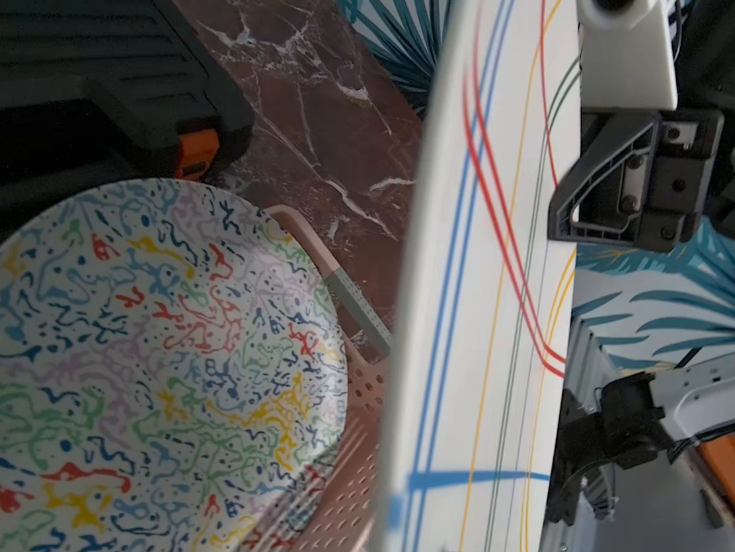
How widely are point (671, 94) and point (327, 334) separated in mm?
282

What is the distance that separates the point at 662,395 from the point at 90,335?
1.769 ft

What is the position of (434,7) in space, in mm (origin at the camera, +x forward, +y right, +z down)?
(778, 117, -414)

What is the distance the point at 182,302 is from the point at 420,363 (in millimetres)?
262

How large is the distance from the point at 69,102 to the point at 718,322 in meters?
0.90

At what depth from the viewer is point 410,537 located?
0.208ft

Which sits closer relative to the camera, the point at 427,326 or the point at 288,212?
the point at 427,326

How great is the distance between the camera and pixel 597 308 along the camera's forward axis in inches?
31.55

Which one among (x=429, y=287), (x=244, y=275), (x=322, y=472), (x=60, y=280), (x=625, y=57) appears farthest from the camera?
(x=322, y=472)

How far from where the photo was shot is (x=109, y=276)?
10.46 inches

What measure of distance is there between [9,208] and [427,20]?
69.6 cm

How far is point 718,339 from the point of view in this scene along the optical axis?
0.71 metres

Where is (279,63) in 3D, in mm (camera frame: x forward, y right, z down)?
(621, -111, -255)

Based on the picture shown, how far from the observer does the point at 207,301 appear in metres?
0.31

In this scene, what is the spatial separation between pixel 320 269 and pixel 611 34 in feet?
0.82

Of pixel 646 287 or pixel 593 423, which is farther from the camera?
pixel 646 287

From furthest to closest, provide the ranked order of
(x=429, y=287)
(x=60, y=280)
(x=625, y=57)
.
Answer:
(x=60, y=280) → (x=625, y=57) → (x=429, y=287)

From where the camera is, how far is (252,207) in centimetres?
33.6

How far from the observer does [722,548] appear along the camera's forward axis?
72.5 centimetres

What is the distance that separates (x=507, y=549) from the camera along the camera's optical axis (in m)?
0.14

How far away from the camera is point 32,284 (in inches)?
9.33

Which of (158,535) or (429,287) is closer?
(429,287)

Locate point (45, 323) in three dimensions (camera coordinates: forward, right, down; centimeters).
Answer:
(24.0, -16.0, 2.4)
